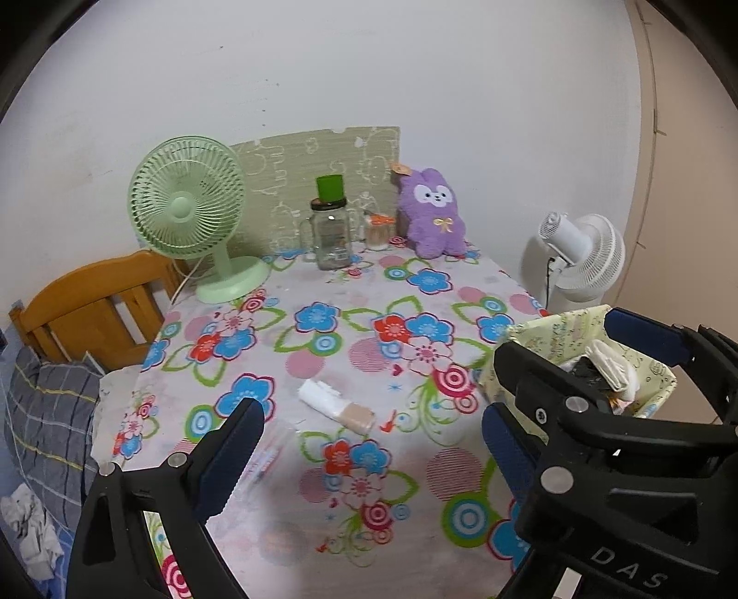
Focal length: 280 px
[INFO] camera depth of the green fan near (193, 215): 35 centimeters.
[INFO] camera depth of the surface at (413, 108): 51 centimeters.
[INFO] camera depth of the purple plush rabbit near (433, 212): 56 centimeters.
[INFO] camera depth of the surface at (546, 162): 64 centimeters.
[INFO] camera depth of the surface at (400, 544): 19 centimeters.
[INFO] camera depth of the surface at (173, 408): 30 centimeters.
